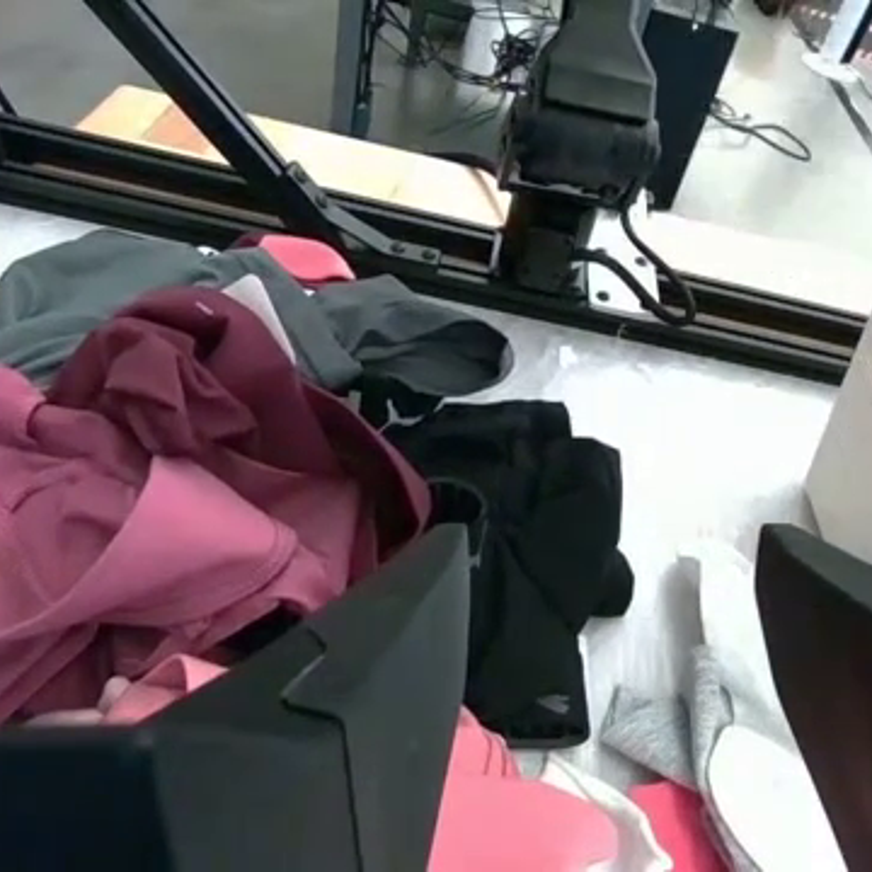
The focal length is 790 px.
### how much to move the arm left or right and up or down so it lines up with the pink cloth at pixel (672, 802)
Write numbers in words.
four centimetres to the right / nineteen centimetres down

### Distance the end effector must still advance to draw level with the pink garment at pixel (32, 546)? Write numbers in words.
eleven centimetres

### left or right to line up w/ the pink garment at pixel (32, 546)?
left

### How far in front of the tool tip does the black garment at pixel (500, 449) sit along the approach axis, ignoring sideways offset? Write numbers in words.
twenty-six centimetres

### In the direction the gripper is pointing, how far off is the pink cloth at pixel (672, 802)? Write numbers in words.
fourteen centimetres

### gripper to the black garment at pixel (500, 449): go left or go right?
left

